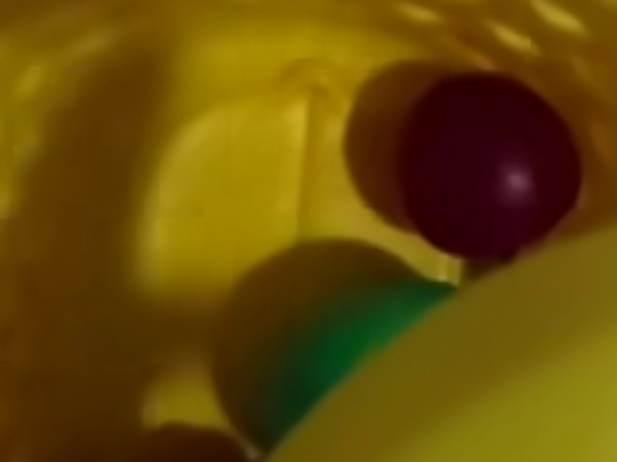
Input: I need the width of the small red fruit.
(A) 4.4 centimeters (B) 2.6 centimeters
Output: A
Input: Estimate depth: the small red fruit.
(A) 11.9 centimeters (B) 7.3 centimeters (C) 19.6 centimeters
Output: C
